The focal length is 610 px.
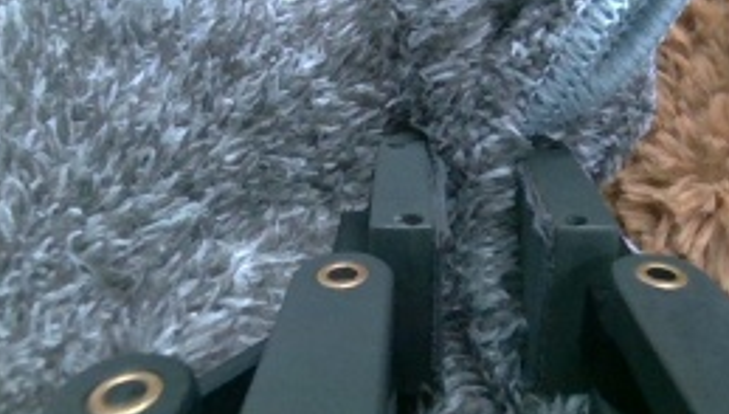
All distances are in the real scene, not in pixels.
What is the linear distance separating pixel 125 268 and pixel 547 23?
0.091 meters

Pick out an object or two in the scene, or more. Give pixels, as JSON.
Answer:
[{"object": "garment", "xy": [153, 139]}]

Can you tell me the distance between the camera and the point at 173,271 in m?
0.124

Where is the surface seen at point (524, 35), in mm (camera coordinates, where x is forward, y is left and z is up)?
(101, -27, 29)

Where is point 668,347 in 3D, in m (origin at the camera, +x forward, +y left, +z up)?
(0.061, -0.032, -0.015)

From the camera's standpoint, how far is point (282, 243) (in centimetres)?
12.8

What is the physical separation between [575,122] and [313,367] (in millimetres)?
69

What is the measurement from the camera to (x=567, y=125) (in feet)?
0.347

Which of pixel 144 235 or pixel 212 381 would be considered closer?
pixel 212 381

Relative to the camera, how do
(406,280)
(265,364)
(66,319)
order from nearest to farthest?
(265,364), (406,280), (66,319)

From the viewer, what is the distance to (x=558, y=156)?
0.325ft

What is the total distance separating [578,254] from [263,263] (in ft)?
0.216

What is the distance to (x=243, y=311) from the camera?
11.5cm

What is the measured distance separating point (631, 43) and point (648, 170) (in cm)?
4.3

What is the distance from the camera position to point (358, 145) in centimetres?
13.6

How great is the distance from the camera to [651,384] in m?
0.062

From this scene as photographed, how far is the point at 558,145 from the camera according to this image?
10.5 centimetres

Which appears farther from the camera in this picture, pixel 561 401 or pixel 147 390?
pixel 561 401
